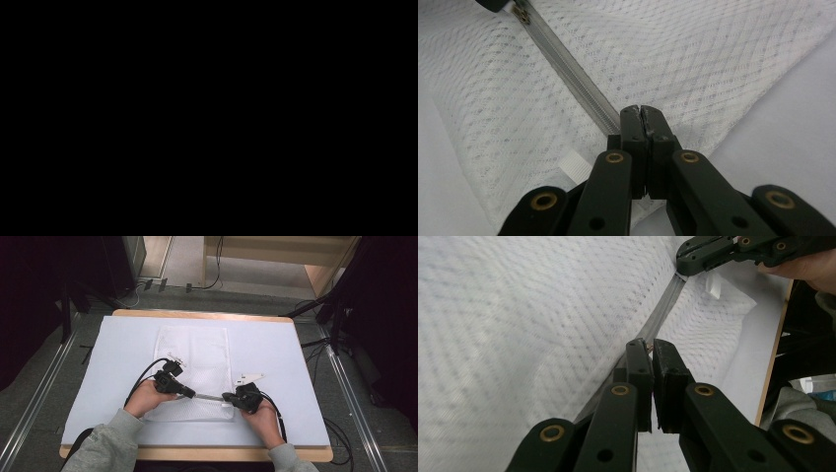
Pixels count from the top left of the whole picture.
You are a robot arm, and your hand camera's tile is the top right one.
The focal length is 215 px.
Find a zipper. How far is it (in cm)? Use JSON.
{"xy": [566, 67], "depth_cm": 12.7}
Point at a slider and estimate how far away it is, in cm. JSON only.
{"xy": [523, 14], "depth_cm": 15.4}
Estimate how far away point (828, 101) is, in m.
0.107
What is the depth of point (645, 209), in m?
0.085
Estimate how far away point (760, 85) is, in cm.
11.5
